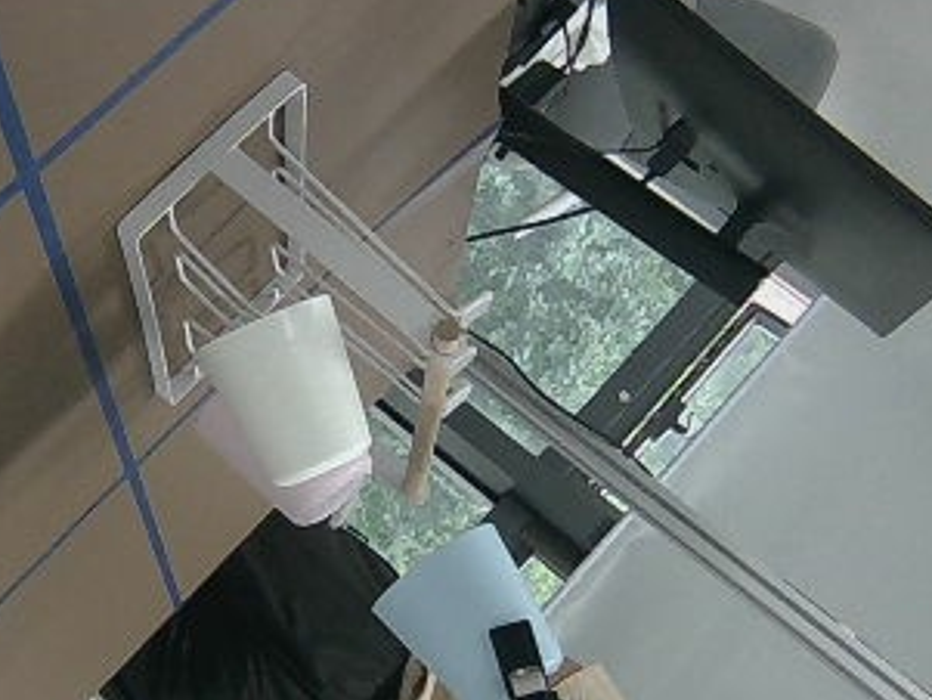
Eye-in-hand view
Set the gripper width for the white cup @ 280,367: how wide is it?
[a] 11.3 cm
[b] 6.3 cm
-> b
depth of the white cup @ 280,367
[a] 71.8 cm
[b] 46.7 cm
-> a
